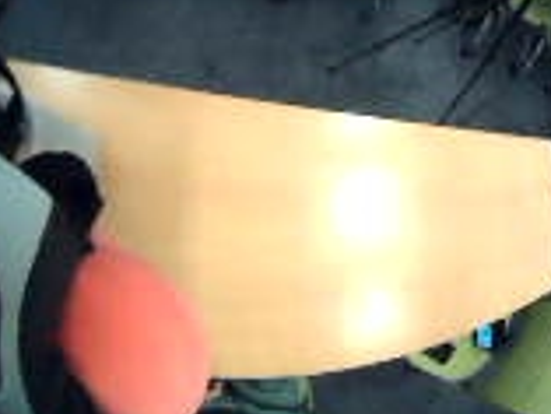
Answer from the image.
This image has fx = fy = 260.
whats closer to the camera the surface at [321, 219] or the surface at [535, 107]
That's the surface at [321, 219].

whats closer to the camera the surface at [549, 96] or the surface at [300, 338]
That's the surface at [300, 338].

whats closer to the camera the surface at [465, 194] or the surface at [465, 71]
That's the surface at [465, 194].

